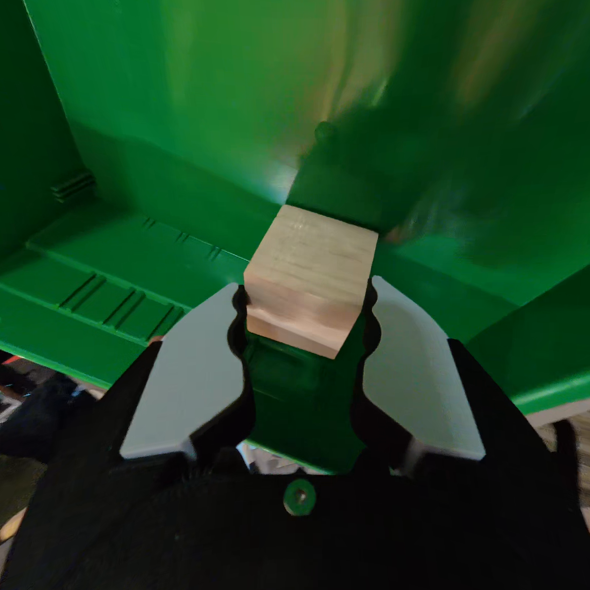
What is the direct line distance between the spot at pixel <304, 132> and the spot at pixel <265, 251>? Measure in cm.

5.3cm

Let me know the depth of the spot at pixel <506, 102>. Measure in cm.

9.5cm

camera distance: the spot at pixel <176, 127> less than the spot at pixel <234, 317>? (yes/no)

no

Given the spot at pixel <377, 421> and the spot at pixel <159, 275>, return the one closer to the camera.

the spot at pixel <377, 421>

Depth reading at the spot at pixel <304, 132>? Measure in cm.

12.4cm

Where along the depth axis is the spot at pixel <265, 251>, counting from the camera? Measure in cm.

12.5cm

